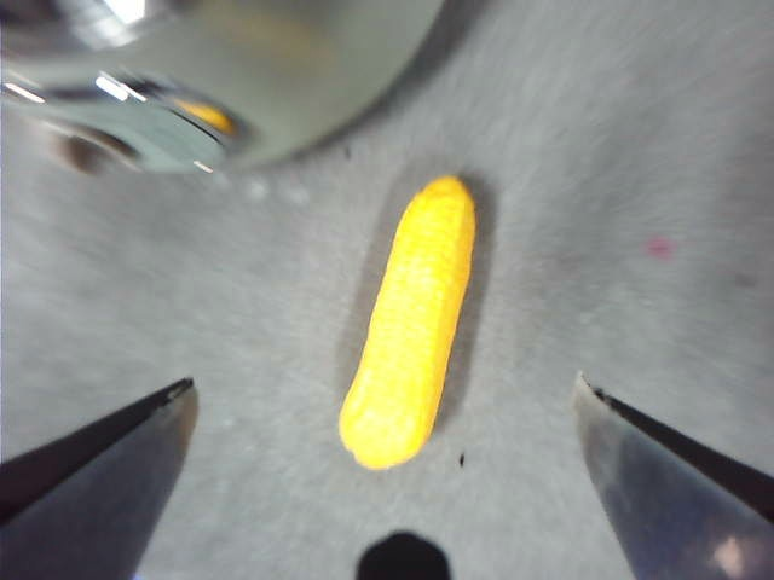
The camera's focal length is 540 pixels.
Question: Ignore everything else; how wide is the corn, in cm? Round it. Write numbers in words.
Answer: four centimetres

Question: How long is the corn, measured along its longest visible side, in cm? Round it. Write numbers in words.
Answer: fourteen centimetres

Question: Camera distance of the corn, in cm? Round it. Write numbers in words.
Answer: twenty-four centimetres

